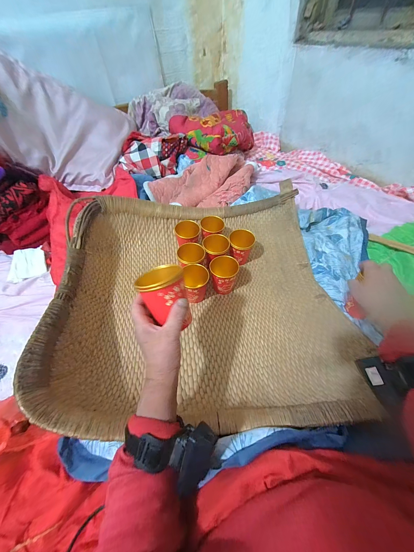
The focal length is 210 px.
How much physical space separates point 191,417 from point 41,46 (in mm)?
1411

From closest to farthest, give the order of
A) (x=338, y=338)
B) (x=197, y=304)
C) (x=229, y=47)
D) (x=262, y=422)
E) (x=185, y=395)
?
(x=262, y=422) → (x=185, y=395) → (x=338, y=338) → (x=197, y=304) → (x=229, y=47)

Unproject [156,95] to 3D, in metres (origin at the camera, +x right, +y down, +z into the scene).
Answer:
(-0.262, -0.946, 1.088)

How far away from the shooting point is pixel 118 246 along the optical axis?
603 mm

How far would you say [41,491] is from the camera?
0.355 meters

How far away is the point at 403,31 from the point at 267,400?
4.412 feet

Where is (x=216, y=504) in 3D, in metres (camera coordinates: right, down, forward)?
(0.011, 0.277, 0.252)

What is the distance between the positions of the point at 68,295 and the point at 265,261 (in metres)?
0.506

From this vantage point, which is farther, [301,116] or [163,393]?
[301,116]

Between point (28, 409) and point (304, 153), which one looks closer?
point (28, 409)

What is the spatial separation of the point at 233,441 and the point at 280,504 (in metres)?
0.082

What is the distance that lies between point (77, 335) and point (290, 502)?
0.419 m

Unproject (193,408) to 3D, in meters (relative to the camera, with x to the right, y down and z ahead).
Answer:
(-0.025, 0.236, 0.371)

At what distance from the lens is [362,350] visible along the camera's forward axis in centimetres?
40.9

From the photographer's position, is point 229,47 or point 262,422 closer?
point 262,422

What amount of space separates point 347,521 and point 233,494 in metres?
0.122

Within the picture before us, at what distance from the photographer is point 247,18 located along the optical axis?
109.4 cm

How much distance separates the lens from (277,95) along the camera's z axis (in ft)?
3.723

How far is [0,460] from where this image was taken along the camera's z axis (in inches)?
14.07

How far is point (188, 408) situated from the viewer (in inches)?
14.55

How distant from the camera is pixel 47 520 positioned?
0.346 m

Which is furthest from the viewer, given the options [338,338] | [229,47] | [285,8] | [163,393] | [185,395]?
[229,47]

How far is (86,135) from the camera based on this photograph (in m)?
0.931
